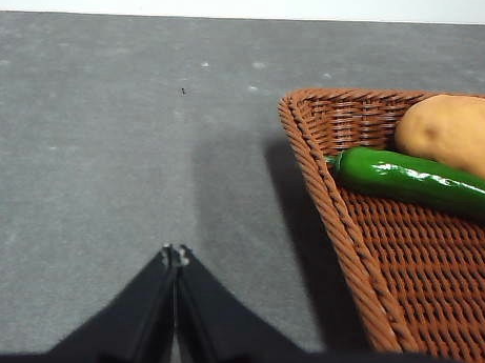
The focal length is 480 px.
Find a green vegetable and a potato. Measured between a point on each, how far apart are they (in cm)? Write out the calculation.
Green vegetable: at (364, 169), depth ≈ 32.9 cm
Potato: at (456, 132), depth ≈ 31.7 cm
Offset in the image plane ≈ 6.1 cm
Depth offset = 32.9 - 31.7 = 1.2 cm
Total distance = √(offset in the image plane² + depth offset²) = √(6.1² + 1.2²) = 6.2 cm
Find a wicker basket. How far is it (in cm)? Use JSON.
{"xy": [423, 268], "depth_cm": 28.3}
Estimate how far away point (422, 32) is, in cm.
72.2
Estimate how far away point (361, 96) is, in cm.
37.0
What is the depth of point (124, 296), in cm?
9.9
